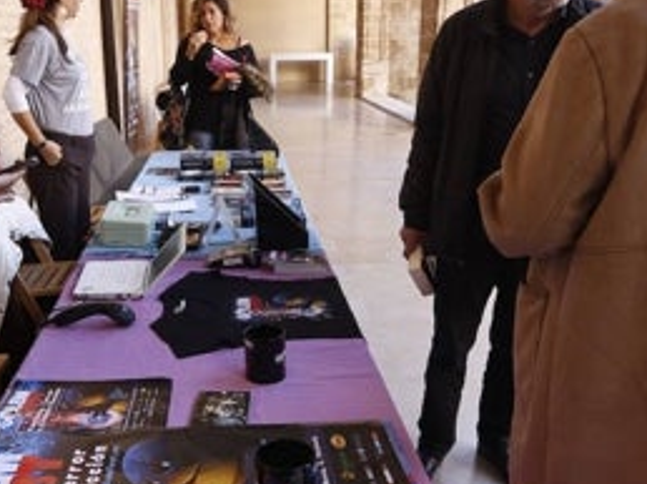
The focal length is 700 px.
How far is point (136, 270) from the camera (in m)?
2.176
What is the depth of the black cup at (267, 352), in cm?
152.4
